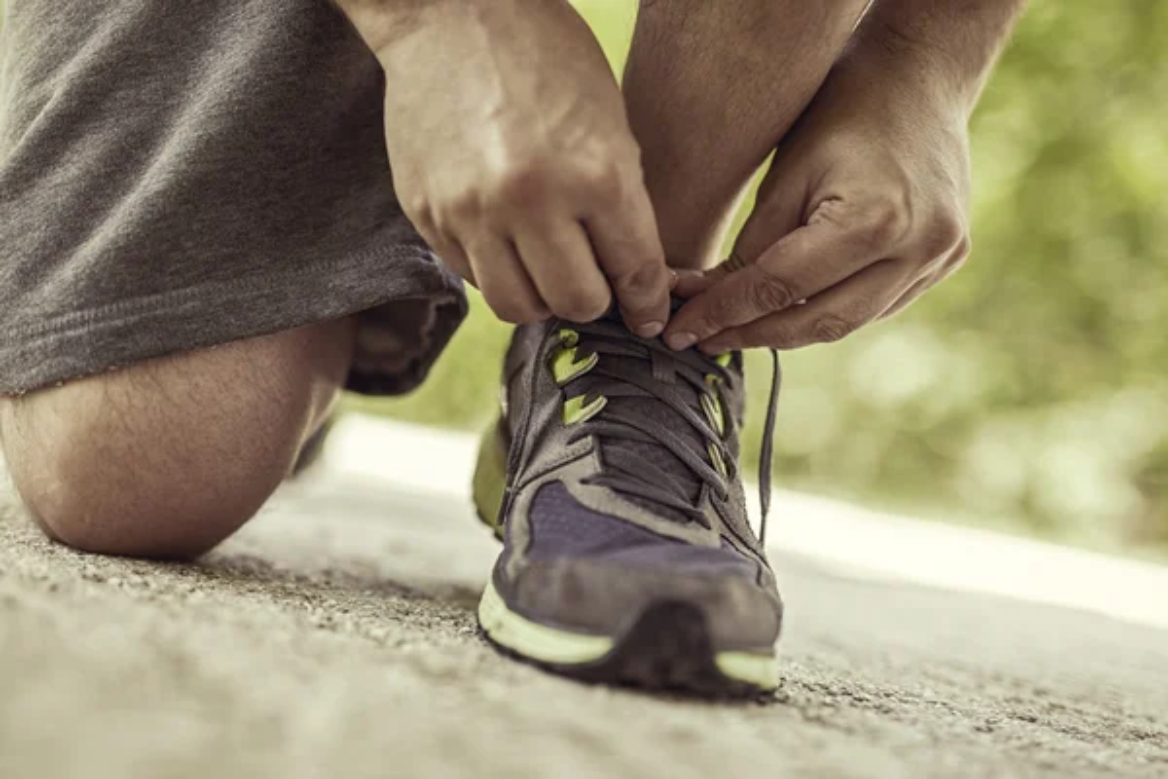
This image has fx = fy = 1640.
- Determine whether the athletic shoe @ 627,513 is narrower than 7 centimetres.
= No
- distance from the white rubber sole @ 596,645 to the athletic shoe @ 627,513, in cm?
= 7.1
